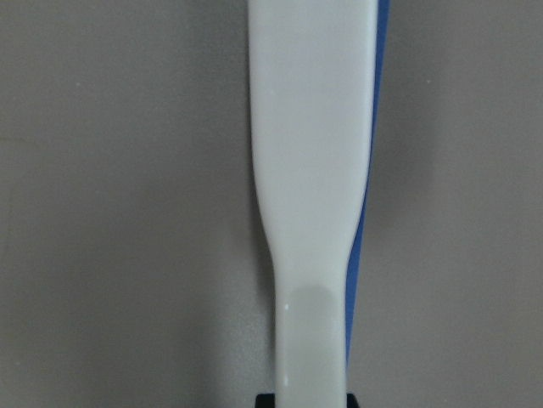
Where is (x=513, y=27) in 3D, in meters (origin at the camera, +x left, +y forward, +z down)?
(-0.113, 0.182, -0.082)

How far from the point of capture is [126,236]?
0.636 feet

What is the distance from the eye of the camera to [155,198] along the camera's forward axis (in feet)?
0.63

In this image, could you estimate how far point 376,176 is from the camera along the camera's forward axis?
0.19 meters

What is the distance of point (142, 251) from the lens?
0.642 ft

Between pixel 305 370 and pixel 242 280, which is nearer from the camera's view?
pixel 305 370

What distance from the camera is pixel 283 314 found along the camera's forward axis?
145 millimetres

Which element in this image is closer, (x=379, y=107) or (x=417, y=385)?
(x=379, y=107)

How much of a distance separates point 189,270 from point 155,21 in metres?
0.12

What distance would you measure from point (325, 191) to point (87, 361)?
15.9 cm

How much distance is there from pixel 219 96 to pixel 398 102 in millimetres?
85

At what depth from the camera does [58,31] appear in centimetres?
17.5

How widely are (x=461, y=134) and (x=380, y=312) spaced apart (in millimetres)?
99

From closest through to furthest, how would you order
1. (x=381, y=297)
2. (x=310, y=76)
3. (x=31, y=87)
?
(x=310, y=76), (x=31, y=87), (x=381, y=297)

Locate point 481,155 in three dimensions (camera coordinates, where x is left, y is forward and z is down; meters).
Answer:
(-0.103, 0.194, -0.023)

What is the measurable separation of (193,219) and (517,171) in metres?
0.16

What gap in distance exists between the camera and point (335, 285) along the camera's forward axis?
0.476 ft

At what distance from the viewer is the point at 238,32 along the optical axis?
0.18 metres

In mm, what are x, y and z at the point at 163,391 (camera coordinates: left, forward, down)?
(59, 211, 101)

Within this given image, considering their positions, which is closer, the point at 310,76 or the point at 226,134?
the point at 310,76

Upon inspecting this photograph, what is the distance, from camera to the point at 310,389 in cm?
14.4

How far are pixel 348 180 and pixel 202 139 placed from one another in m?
0.08

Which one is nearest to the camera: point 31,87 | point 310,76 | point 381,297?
point 310,76
